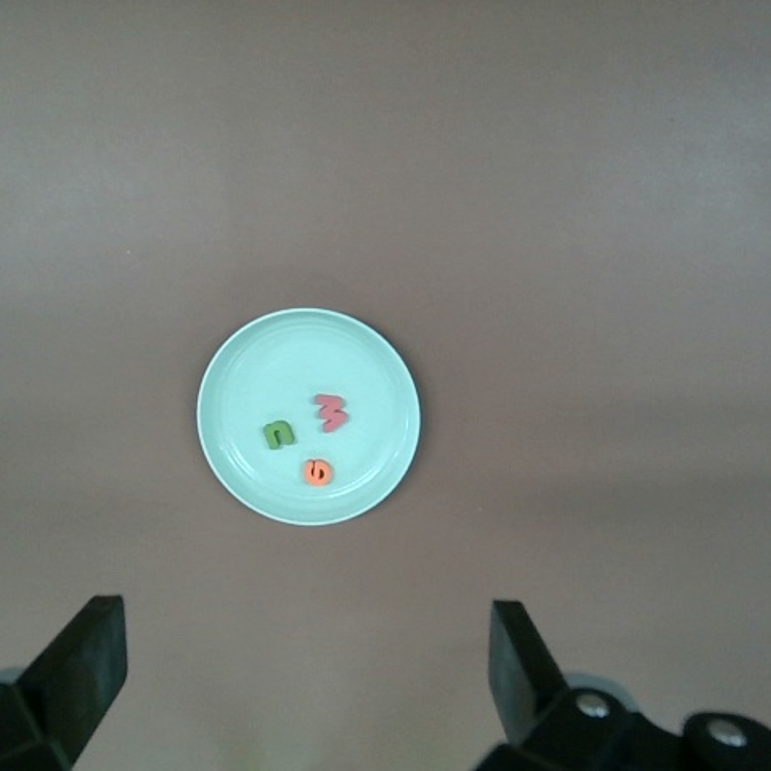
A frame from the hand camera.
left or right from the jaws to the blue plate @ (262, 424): left
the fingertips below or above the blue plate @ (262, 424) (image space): below
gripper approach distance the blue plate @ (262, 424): 41.0 cm
